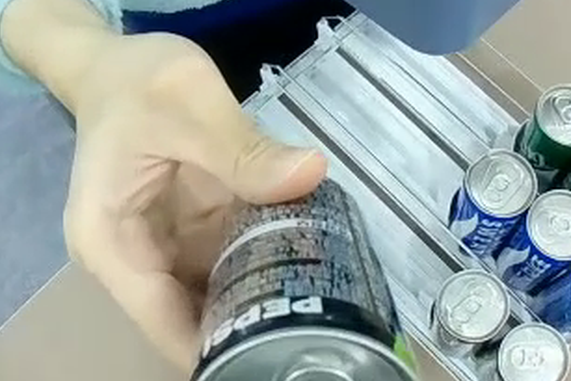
**open gripper how much for the blue Pocari Sweat can at column 497, row 194?**
4.8 cm

